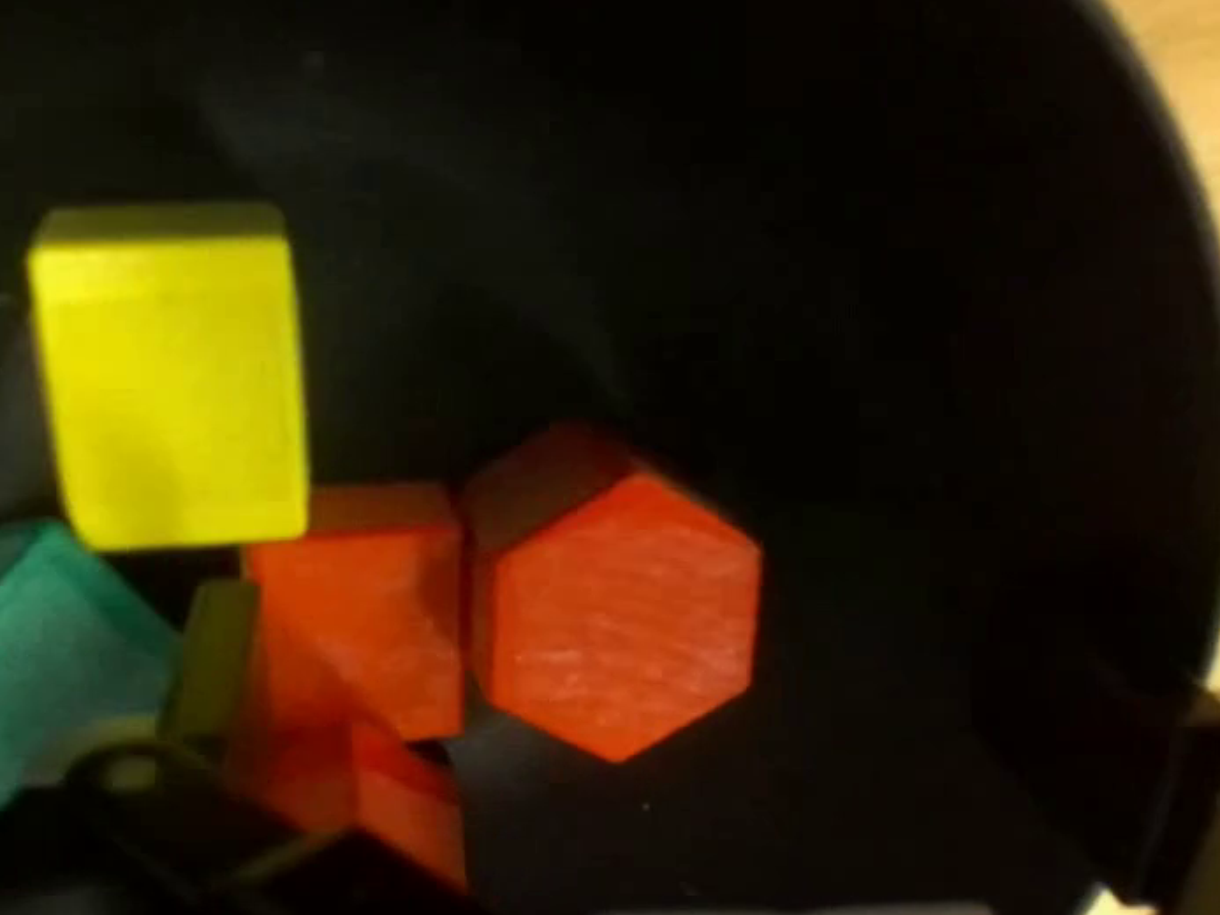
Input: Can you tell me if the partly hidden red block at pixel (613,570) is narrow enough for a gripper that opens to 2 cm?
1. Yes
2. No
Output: 2
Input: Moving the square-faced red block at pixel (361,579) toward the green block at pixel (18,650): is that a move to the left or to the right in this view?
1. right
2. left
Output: 2
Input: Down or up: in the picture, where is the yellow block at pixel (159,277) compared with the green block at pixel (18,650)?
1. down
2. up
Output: 2
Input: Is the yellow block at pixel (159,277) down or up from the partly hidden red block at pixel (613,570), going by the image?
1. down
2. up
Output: 2
